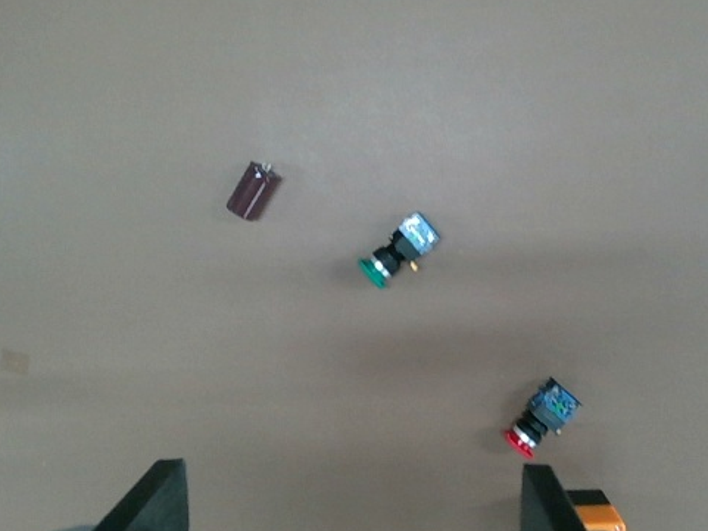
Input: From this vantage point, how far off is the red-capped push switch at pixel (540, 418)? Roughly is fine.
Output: Around 22 in
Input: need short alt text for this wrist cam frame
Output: A gripper over a plain grey-beige surface with two push-button switches, one green and one red, and a dark brown cylindrical part.
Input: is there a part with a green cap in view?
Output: Yes, there is.
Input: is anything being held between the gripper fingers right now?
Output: No, there's nothing between the fingers.
